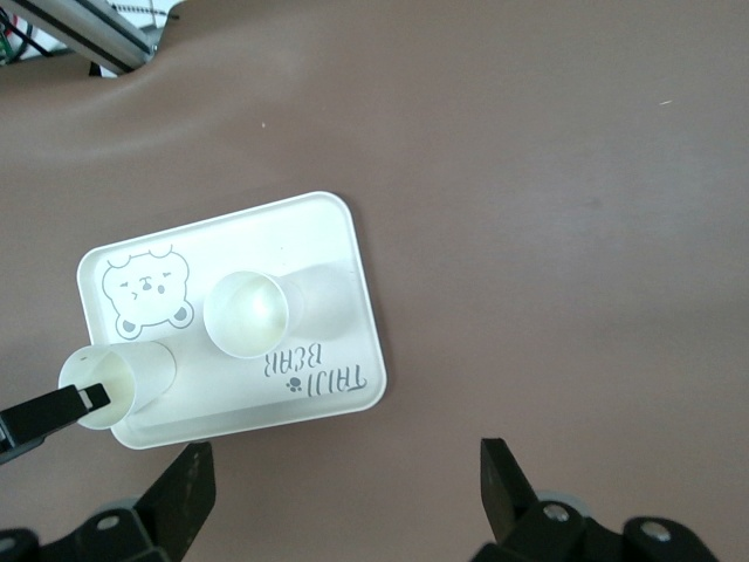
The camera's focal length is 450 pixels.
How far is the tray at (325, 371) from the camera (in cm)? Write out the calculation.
Physical size ~ 22.3 cm
Opposite edges: (208, 220), (254, 428)
Size in the image = sqrt((254 - 208)**2 + (428 - 220)**2) = 213 px
Distance from the camera = focal length * physical size / size in the image = 450 * 22.3 / 213 = 47.1 cm
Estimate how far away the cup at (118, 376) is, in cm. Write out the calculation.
Physical size ~ 6.9 cm
Opposite edges: (101, 345), (137, 410)
Size in the image = sqrt((137 - 101)**2 + (410 - 345)**2) = 74 px
Distance from the camera = focal length * physical size / size in the image = 450 * 6.9 / 74 = 42.0 cm
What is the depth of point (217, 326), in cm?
40.2
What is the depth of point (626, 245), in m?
0.420
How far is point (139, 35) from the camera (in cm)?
46.7
